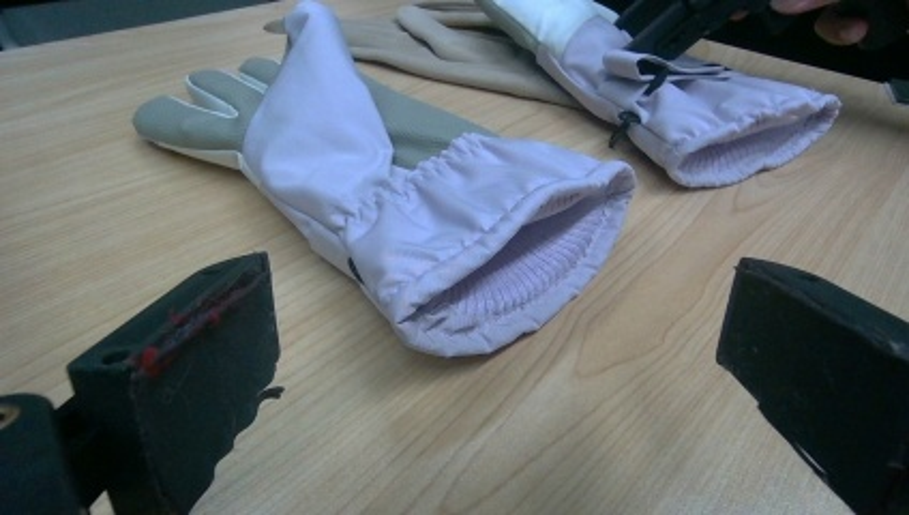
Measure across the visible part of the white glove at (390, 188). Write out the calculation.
Physical span ≈ 15.5 cm
Endpoints: (253, 116), (579, 288)
Span in the image = √((579 - 253)² + (288 - 116)²) = 369 px
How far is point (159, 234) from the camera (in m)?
0.196
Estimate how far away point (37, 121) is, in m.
0.271
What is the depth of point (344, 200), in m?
0.168
